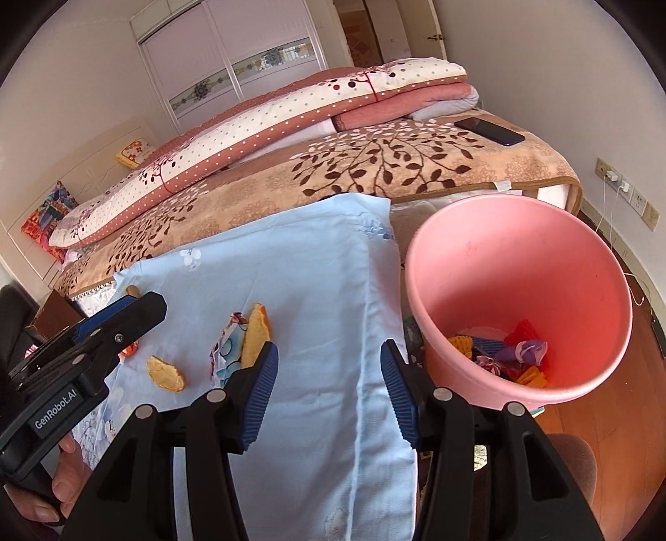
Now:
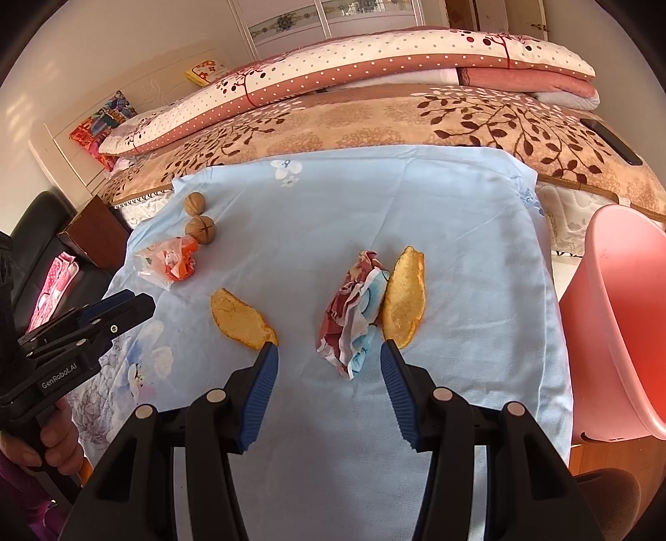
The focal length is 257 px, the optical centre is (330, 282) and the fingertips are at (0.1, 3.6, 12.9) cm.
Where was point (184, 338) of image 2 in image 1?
[137, 395]
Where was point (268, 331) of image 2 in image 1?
[181, 378]
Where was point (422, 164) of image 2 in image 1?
[282, 230]
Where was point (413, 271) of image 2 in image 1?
[260, 320]
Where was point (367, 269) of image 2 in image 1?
[232, 326]
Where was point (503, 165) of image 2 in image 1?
[351, 206]
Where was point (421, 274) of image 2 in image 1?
[263, 321]
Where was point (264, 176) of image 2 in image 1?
[177, 265]
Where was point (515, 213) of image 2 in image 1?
[350, 249]
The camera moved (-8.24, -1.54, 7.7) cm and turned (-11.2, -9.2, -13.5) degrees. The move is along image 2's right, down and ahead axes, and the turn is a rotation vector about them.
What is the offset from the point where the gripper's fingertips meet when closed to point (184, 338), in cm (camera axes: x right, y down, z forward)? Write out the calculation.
Same point in image 1: (137, 395)
Lens distortion: too large to triangulate
Depth ≈ 19.5 cm
Right of the camera ≈ -12.8 cm
Down from the camera ≈ 4.9 cm
From the fingertips = (right, down, depth) - fingertips = (-12.8, 4.9, 19.5) - (0.1, 3.6, 12.9) = (-12.9, 1.3, 6.6) cm
Between the fingers? no
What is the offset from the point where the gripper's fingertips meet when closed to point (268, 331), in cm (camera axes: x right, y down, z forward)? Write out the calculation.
Same point in image 1: (181, 378)
Lens distortion: too large to triangulate
Depth ≈ 16.5 cm
Right of the camera = (x - centre x) × depth / focal length = (268 - 330) × 16.5 / 257 = -4.0 cm
Down from the camera = (y - centre y) × depth / focal length = (331 - 282) × 16.5 / 257 = 3.1 cm
From the fingertips = (right, down, depth) - fingertips = (-4.0, 3.1, 16.5) - (0.1, 3.6, 12.9) = (-4.1, -0.5, 3.6) cm
Between the fingers? no
